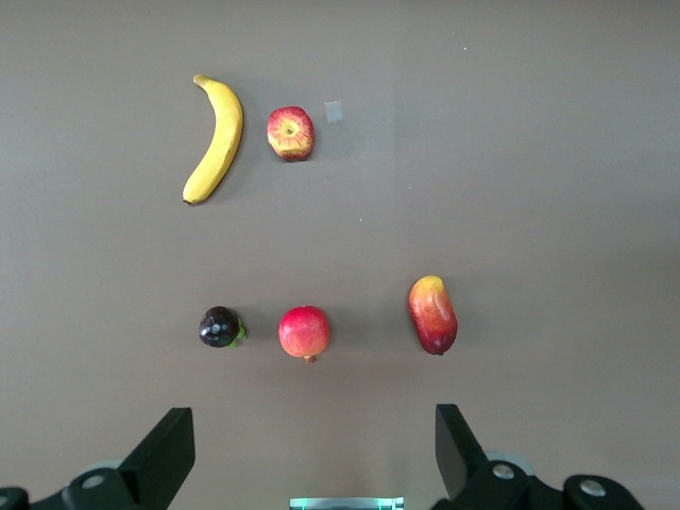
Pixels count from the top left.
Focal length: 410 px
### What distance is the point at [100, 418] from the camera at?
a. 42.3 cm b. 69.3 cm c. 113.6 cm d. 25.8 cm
b.

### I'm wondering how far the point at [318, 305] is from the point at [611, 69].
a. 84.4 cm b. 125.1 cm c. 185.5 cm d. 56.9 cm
d.

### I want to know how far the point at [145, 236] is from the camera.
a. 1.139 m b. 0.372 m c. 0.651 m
c.

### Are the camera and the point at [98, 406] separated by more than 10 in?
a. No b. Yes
b.

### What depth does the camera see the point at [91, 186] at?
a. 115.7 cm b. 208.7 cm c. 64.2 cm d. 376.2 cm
c.

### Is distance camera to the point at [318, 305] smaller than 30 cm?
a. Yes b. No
b.

